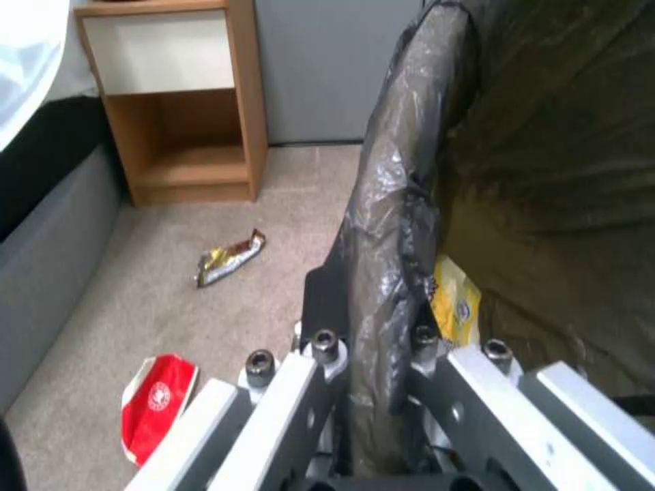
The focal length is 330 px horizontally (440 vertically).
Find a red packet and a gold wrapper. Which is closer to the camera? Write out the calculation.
Red packet: at (155, 397), depth ≈ 57.0 cm
Gold wrapper: at (219, 261), depth ≈ 81.3 cm
Comparison: 57.0 < 81.3
Answer: red packet
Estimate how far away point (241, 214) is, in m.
1.004
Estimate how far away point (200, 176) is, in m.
1.041
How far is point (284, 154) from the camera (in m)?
1.252
